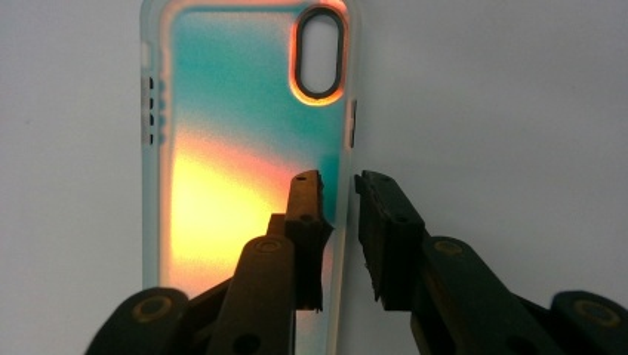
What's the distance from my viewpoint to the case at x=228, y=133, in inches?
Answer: 4.6
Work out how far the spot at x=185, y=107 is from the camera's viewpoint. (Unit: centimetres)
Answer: 11.8
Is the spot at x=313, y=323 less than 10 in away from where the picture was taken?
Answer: Yes
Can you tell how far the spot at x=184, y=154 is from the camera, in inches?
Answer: 4.7
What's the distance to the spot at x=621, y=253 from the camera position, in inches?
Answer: 4.3
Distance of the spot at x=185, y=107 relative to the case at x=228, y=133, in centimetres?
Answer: 1.9
